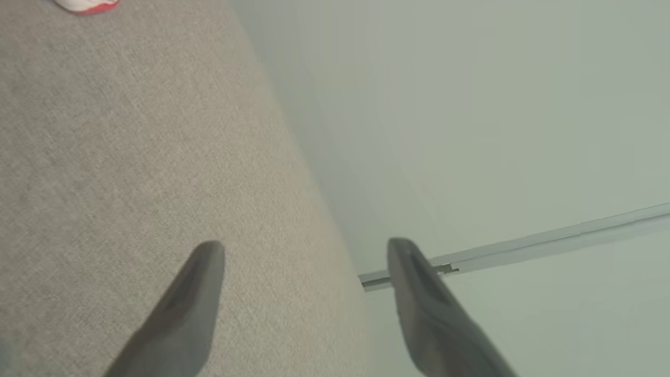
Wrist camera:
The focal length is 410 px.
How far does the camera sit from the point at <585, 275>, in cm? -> 89.6cm.
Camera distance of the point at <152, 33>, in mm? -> 230mm.
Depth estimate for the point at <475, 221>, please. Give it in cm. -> 87.9cm.
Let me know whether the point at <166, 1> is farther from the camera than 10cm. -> Yes.
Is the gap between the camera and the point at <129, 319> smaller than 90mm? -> No.
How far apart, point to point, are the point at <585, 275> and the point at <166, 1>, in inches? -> 37.6in.
